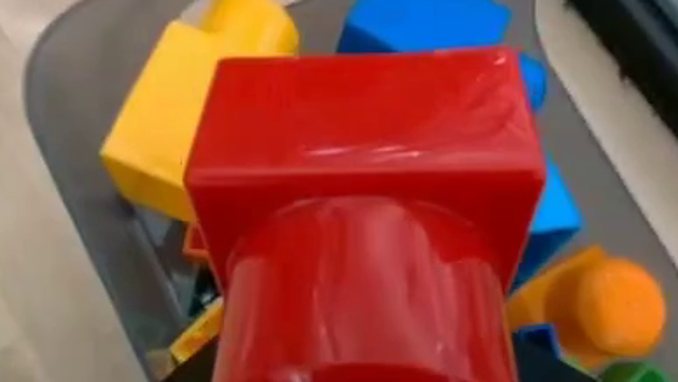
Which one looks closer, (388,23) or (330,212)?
(330,212)

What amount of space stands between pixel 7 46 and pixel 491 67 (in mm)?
203

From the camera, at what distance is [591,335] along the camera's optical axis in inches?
5.93

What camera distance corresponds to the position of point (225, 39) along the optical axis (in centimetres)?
13.6

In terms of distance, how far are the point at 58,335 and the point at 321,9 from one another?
15.8 centimetres

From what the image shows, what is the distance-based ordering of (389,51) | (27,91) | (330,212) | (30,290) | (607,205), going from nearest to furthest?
1. (330,212)
2. (389,51)
3. (30,290)
4. (27,91)
5. (607,205)

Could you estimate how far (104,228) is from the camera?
19.2 cm

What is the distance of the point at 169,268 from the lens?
0.189m

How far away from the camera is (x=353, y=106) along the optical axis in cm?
6.2

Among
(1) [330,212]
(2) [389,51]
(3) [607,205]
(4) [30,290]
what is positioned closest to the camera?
(1) [330,212]

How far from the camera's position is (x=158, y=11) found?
0.220m

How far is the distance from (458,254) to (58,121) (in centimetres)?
18.4

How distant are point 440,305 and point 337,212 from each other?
0.013 metres

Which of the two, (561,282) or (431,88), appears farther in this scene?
(561,282)

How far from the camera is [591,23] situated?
0.828 feet

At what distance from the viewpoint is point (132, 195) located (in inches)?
5.08

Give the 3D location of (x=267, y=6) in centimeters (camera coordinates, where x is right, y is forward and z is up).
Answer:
(-1.8, 14.3, 4.6)

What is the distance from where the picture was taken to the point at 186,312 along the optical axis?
0.184 m

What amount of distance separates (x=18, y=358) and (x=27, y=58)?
0.357 ft

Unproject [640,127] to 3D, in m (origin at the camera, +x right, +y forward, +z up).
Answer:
(0.123, 0.243, 0.026)

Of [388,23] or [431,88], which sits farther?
[388,23]

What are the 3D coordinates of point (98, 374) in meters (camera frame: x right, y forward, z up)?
(-0.079, 0.177, -0.060)

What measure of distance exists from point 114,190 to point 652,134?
0.701ft
